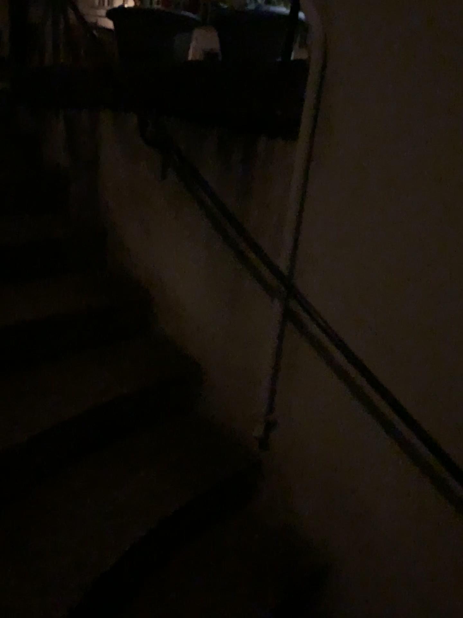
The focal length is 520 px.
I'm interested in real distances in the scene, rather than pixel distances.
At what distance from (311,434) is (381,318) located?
0.44 m

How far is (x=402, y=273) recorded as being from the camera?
123cm

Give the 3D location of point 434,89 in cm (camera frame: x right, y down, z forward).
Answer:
(43, -45, 111)

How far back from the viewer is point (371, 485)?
1.39 m

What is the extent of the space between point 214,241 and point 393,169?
0.67 meters

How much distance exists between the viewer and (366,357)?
1.35m

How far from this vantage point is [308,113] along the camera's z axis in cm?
134

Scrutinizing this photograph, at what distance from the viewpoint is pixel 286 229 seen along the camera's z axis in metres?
1.46

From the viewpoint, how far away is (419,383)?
125 cm

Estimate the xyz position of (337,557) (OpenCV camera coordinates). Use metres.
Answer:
(0.31, 0.75, 1.52)

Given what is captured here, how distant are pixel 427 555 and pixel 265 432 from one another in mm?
573

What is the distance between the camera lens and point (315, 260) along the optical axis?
1.41 m

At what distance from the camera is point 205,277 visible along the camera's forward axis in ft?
5.81

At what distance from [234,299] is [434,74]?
2.83 ft

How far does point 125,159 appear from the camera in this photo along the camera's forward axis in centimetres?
200

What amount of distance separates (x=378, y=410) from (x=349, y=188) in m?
0.57

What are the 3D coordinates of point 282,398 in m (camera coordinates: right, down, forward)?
(0.16, 0.29, 1.59)
